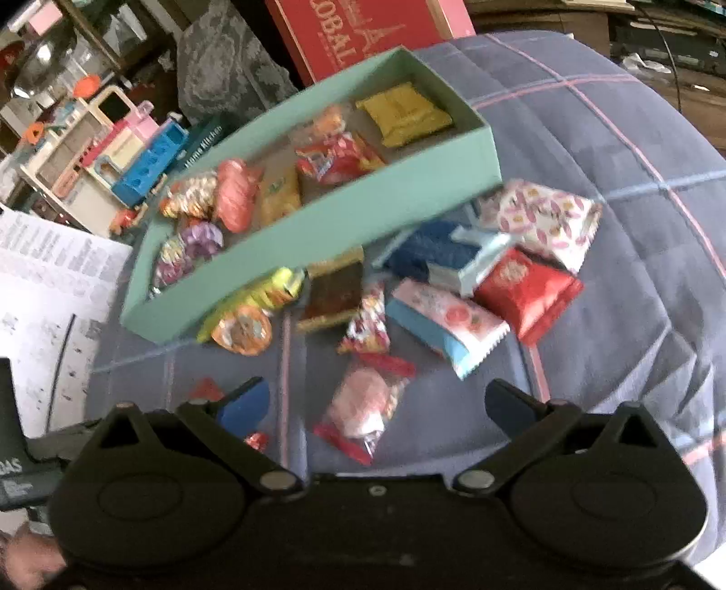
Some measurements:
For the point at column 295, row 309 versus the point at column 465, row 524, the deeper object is the point at column 295, row 309.
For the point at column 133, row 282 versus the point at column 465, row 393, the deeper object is the point at column 133, row 282.
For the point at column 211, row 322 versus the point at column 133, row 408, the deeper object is the point at column 211, row 322.
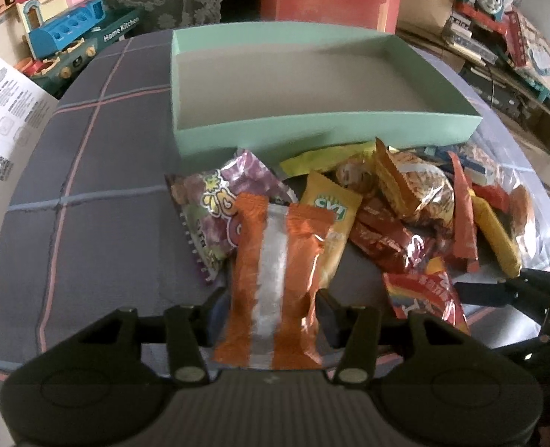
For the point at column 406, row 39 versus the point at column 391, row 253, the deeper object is the point at column 406, row 39.
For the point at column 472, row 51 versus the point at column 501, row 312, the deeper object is the point at column 472, row 51.
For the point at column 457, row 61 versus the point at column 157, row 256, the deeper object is the point at column 457, row 61.
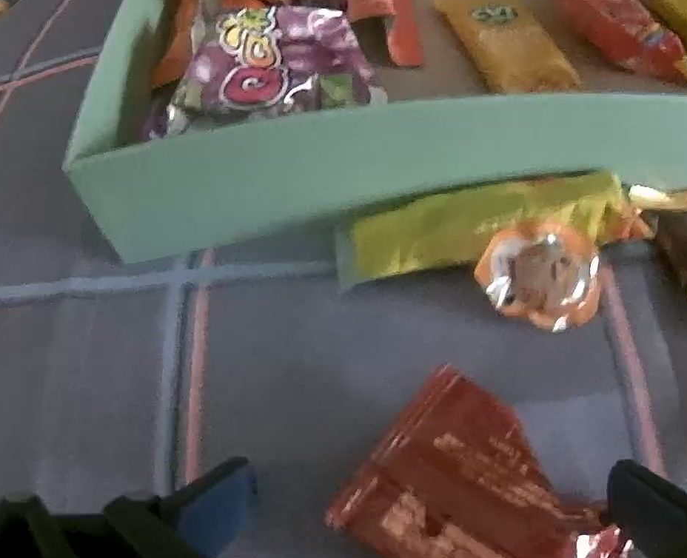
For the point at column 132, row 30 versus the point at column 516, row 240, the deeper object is the point at column 132, row 30.
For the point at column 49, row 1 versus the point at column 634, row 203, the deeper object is the point at column 49, row 1.
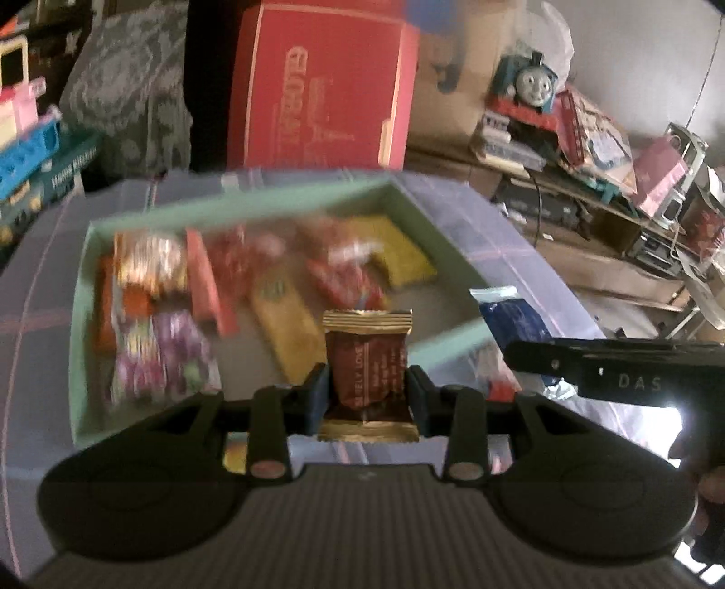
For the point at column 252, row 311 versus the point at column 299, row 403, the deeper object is the point at column 252, row 311.
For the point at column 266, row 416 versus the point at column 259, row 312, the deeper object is the point at column 259, row 312.
